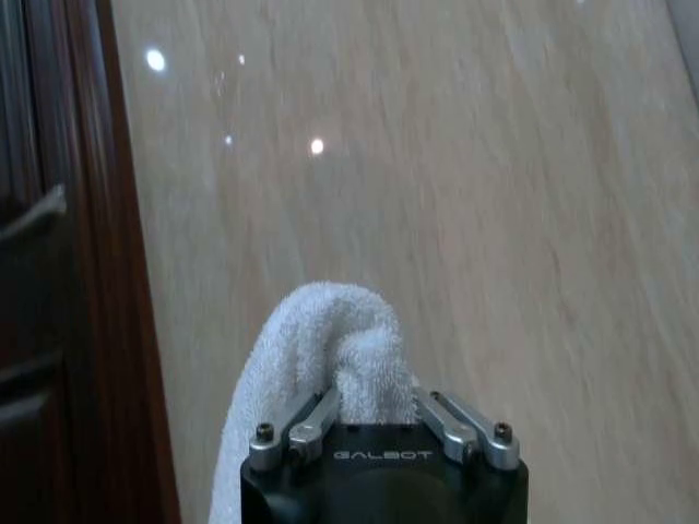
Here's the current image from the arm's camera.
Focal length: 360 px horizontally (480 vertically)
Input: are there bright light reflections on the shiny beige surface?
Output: yes, a few bright spots of light are reflected on it.
Input: Of the two, the spot at pixel (260, 70) and the towel at pixel (327, 350), which is closest to the camera?
Output: the towel at pixel (327, 350)
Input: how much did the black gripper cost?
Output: i can't tell what the gripper cost from a photo.
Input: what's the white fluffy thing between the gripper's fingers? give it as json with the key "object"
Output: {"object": "towel"}
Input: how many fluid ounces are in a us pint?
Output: 16 fluid ounces
